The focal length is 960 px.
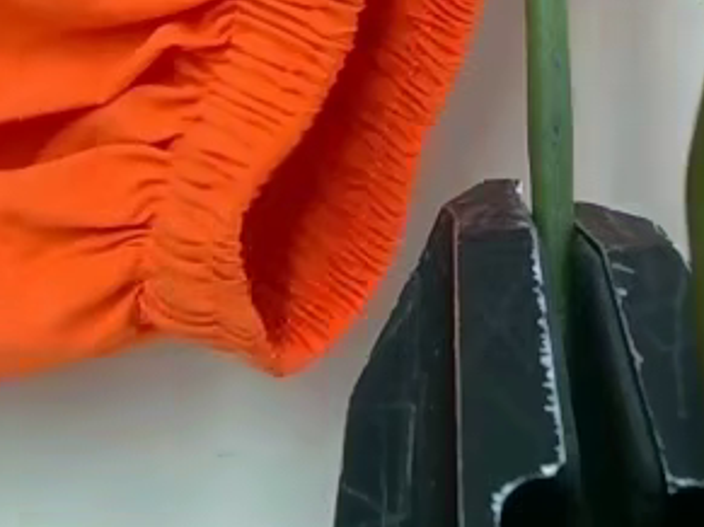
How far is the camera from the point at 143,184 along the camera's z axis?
0.377ft

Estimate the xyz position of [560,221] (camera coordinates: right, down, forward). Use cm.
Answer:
(1.7, -0.4, 7.8)

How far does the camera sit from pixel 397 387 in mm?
68

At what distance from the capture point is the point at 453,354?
0.220 ft

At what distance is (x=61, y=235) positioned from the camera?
121mm

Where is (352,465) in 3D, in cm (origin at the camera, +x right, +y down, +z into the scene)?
(0.0, 1.3, 6.6)

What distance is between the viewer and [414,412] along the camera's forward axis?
66 mm

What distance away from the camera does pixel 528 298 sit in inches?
2.72

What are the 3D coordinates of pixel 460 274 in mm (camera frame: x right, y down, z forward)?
(8, 1, 72)

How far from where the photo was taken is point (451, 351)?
6.8 cm

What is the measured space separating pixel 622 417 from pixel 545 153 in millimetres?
30

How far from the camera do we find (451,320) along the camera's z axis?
0.070m

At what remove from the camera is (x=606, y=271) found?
2.73 inches
